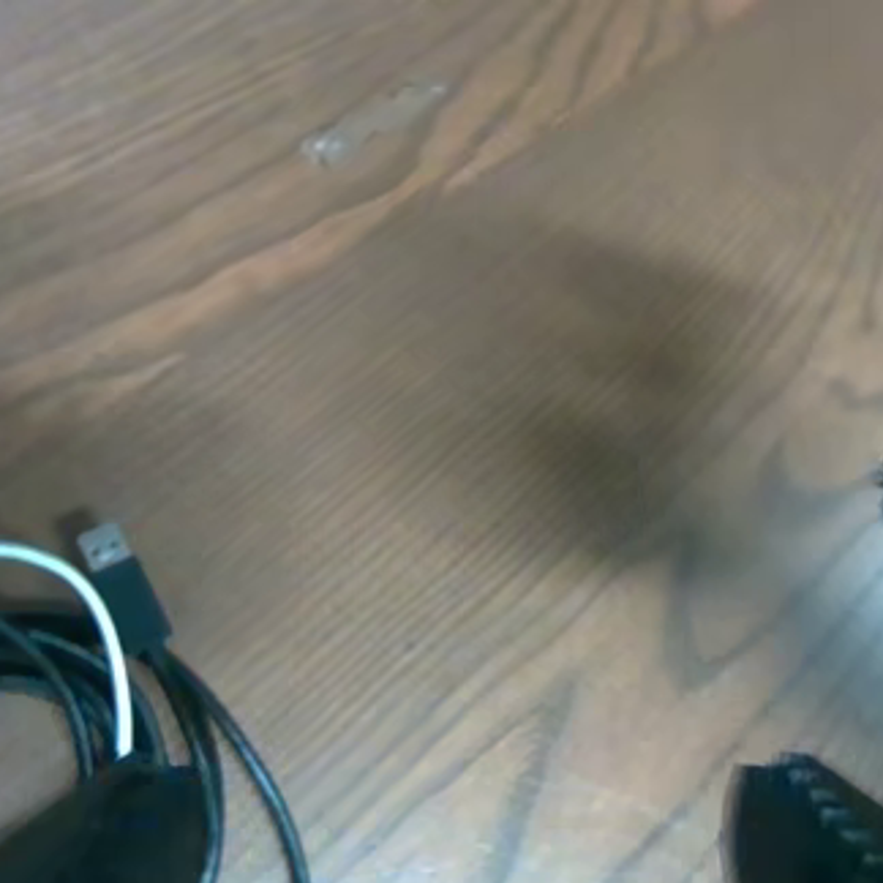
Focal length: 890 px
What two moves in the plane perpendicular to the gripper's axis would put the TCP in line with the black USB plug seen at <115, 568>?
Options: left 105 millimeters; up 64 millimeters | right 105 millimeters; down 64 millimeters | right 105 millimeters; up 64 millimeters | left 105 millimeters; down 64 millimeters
left 105 millimeters; down 64 millimeters
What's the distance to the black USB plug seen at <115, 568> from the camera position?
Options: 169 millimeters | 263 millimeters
263 millimeters
